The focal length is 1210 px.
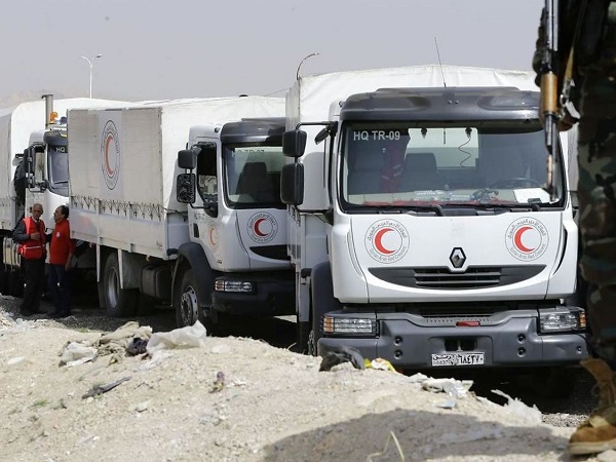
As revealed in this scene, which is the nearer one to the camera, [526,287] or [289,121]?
[526,287]

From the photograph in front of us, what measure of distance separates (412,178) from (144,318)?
9041 mm

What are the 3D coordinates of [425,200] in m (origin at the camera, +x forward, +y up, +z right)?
(9.75, 0.25, 0.95)

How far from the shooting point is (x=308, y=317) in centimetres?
1127

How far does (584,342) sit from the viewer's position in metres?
9.78

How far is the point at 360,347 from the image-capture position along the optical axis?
9.45 meters

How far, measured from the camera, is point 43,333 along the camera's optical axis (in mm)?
11212

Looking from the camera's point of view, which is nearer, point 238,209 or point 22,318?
point 238,209

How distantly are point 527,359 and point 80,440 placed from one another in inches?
155

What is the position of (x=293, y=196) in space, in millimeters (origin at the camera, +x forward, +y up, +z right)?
(10538, 300, -130)

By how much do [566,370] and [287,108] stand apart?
408 centimetres

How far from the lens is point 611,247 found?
4101mm

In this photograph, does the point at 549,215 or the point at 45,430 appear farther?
the point at 549,215

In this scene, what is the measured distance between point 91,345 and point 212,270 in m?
4.50

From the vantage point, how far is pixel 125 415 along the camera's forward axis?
7.24m

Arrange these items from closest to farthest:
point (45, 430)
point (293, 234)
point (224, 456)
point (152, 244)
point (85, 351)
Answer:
point (224, 456) < point (45, 430) < point (85, 351) < point (293, 234) < point (152, 244)

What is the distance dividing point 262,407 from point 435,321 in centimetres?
363

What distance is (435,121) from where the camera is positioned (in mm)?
9930

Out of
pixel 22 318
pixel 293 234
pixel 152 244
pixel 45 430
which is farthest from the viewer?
pixel 22 318

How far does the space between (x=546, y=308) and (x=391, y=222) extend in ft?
4.88

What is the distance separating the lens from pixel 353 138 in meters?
9.94

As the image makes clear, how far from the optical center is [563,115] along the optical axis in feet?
14.0

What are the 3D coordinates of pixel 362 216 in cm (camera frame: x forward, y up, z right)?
(974, 12, 44)
